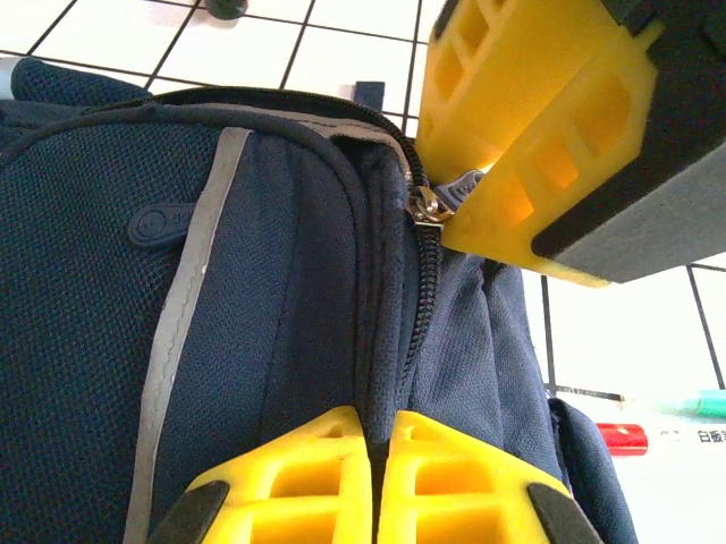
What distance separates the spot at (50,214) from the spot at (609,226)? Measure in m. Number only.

0.146

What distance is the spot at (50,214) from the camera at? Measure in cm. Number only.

13.3

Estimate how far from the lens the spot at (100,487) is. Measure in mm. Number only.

104

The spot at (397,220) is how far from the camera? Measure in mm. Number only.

98

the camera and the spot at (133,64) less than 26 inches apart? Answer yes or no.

yes

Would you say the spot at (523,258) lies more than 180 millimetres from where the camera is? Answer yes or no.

no

